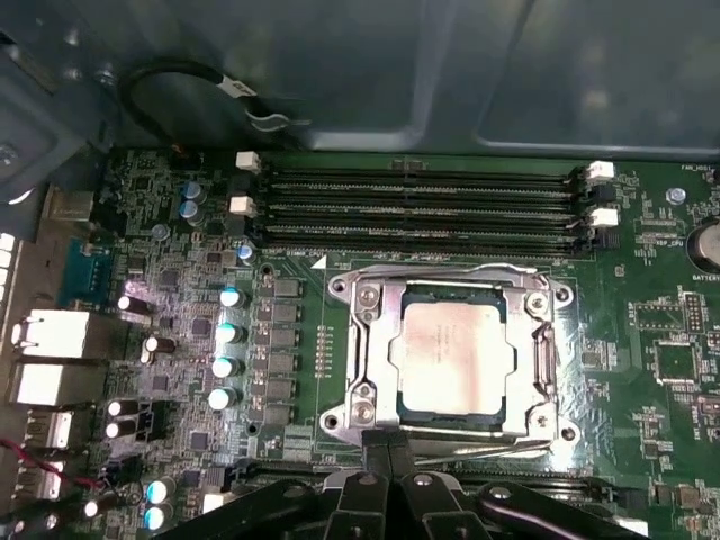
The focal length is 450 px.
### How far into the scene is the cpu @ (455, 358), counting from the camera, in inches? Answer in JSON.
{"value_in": 6.9}

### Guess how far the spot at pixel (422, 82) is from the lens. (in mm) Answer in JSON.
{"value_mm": 159}

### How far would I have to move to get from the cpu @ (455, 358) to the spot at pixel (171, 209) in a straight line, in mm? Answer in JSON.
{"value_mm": 140}

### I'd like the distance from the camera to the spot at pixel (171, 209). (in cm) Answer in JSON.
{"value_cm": 20.2}

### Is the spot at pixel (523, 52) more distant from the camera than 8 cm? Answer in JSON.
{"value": true}

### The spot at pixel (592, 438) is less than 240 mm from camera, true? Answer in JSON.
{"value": true}

